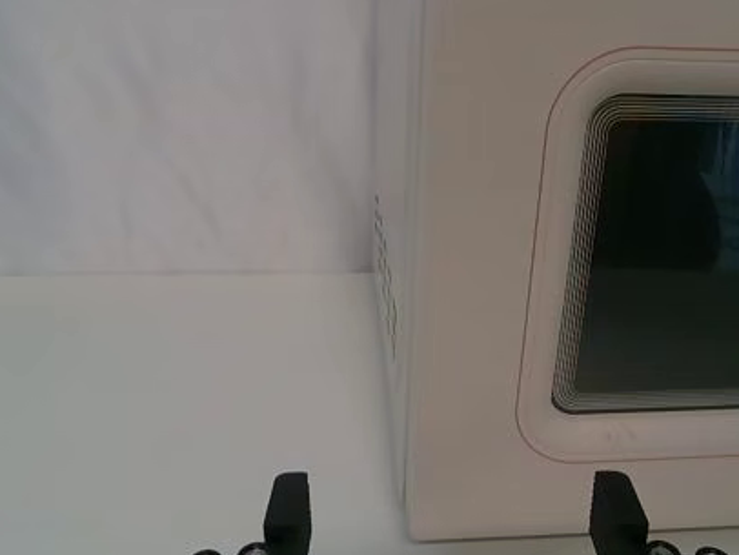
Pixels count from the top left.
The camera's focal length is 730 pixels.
(1) Estimate how far from the lens the spot at 512,268 is.
Solution: 25.0 cm
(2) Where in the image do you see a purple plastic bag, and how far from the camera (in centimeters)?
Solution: I can't spot any purple plastic bag.
